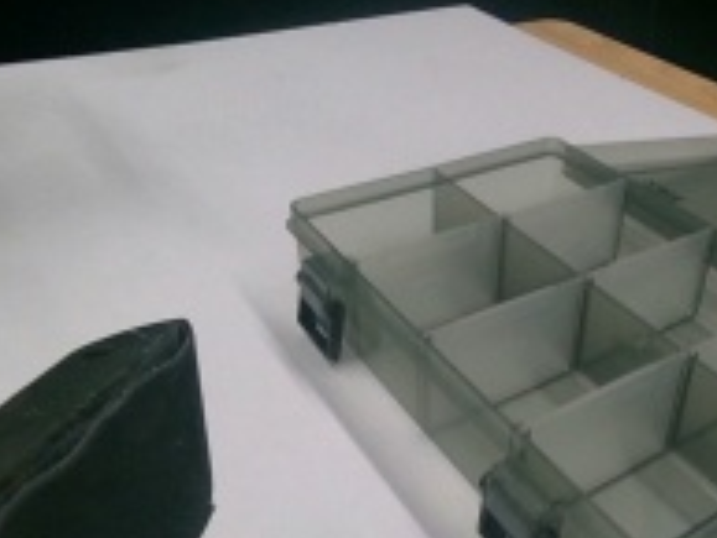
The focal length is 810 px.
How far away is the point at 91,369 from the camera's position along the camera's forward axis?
0.268 feet

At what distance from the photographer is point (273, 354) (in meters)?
0.30

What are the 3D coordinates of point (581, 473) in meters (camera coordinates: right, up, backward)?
(0.065, -0.060, -0.228)

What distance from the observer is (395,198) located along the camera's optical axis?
334 mm

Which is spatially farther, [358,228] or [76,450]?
[358,228]

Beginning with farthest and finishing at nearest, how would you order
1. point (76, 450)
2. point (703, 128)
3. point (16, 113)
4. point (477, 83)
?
1. point (477, 83)
2. point (16, 113)
3. point (703, 128)
4. point (76, 450)

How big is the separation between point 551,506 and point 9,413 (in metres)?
0.14

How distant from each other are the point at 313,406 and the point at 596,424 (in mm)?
101

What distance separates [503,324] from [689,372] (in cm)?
6.0

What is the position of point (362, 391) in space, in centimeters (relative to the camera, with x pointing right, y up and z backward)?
(0.2, -4.3, -28.5)

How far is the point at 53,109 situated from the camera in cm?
50.6

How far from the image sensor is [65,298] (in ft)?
1.12

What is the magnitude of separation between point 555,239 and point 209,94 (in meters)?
0.28

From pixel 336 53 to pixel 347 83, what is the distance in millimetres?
62

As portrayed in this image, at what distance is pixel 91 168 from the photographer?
440mm

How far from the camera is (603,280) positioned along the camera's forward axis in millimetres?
270

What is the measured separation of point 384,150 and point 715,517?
312 mm

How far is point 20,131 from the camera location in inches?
18.87

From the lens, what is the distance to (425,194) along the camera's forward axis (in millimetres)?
339

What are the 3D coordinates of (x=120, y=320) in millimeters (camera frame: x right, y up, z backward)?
(-88, -20, -327)

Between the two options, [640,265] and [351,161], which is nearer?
[640,265]

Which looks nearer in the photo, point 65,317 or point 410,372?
point 410,372

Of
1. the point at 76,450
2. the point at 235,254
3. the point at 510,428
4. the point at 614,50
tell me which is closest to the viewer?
the point at 76,450
